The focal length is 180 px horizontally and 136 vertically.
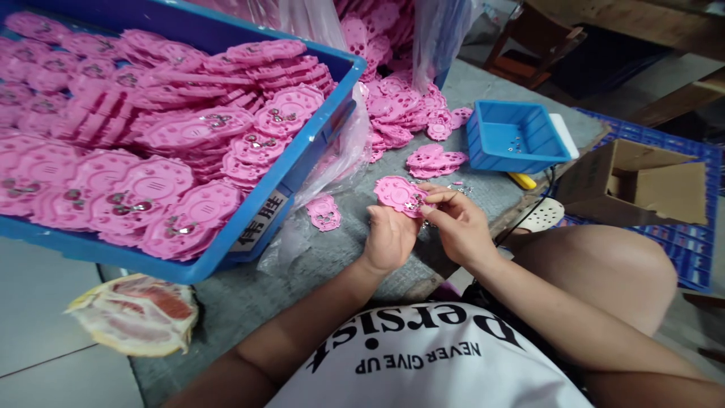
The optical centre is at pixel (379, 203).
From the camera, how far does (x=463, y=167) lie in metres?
0.361

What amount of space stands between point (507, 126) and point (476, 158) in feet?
0.569

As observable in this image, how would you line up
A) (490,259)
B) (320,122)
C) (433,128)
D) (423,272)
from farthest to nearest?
(433,128), (423,272), (320,122), (490,259)

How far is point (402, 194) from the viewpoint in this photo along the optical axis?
0.236 meters

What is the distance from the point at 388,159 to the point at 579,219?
72.3 centimetres

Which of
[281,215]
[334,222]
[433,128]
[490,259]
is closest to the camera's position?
[490,259]

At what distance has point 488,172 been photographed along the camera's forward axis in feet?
1.165

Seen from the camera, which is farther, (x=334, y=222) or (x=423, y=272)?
(x=334, y=222)

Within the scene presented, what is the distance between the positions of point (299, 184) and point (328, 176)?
5.1cm

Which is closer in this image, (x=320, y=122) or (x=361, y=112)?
(x=320, y=122)

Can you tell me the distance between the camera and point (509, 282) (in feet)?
0.636

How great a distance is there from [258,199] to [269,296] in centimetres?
22.6

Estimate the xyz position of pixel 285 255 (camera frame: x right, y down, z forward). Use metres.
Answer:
(-0.130, 0.095, 0.247)

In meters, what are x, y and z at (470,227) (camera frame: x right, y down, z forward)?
(0.099, 0.034, 0.192)

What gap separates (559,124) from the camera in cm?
36.7

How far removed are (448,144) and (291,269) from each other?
43.7cm

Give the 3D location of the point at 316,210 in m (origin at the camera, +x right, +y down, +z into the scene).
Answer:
(-0.115, 0.016, 0.327)

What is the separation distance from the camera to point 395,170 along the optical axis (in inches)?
14.20

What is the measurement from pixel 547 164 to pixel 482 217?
0.212 meters

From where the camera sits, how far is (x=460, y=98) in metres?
0.430

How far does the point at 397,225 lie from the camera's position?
0.220m

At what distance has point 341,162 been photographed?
0.311 m
